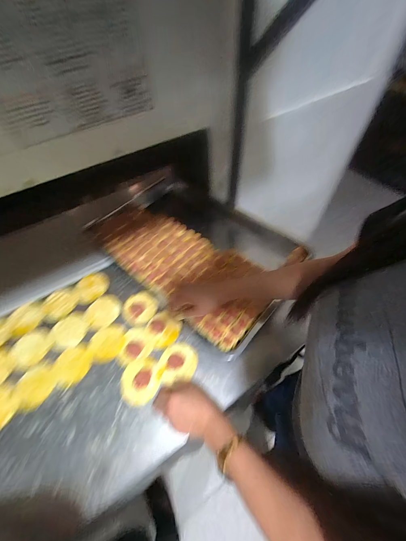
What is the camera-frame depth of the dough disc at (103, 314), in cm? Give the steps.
Opposite edges: (90, 327), (120, 301)
Actual size across the view ≈ 10.0 cm
Apparent size = √((120 - 90)² + (327 - 301)²) = 40 px
Focal length ≈ 230 px
Depth = focal length × actual size / apparent size = 230 × 10.0 / 40 = 57.5 cm
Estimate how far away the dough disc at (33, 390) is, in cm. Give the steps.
Opposite edges: (18, 409), (55, 372)
Actual size across the view ≈ 11.0 cm
Apparent size = √((55 - 18)² + (409 - 372)²) = 52 px
Depth = focal length × actual size / apparent size = 230 × 11.0 / 52 = 48.7 cm
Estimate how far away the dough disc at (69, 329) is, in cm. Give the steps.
Opposite edges: (54, 342), (87, 322)
Actual size across the view ≈ 9.5 cm
Apparent size = √((87 - 54)² + (342 - 322)²) = 39 px
Depth = focal length × actual size / apparent size = 230 × 9.5 / 39 = 56.0 cm
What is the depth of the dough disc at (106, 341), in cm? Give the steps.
Opposite edges: (107, 327), (107, 362)
Actual size across the view ≈ 8.3 cm
Apparent size = 362 - 327 = 35 px
Depth = focal length × actual size / apparent size = 230 × 8.3 / 35 = 54.5 cm
